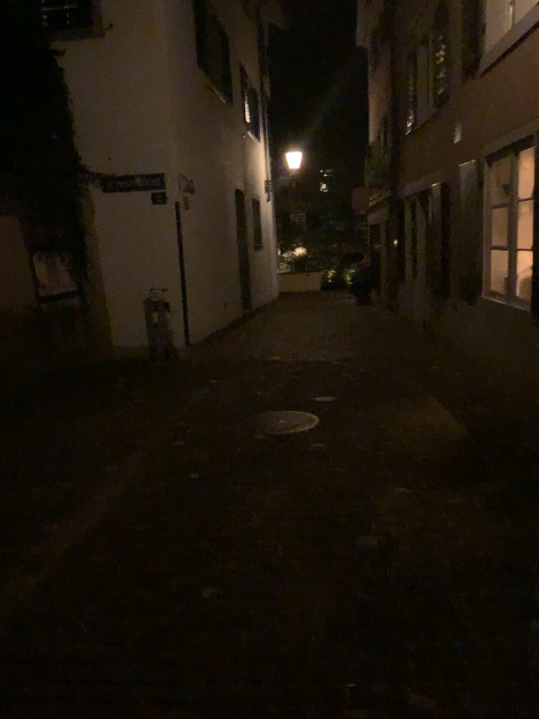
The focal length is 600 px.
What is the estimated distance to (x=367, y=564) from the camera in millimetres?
2848

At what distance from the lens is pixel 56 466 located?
440 cm

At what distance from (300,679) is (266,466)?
2.13 m

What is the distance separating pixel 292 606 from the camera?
2561 mm

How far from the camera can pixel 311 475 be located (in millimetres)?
4000

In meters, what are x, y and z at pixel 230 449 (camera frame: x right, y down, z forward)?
(-0.29, 0.75, 4.60)

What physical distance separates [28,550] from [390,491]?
6.84 ft

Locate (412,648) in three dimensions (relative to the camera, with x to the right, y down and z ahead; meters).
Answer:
(0.54, 1.11, 2.23)

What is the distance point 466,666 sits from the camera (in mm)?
2119

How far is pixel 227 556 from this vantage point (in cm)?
303

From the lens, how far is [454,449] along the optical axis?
13.9ft

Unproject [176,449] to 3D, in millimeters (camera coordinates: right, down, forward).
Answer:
(-712, 761, 4664)

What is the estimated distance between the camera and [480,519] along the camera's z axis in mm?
3170

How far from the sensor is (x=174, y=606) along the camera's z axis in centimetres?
264
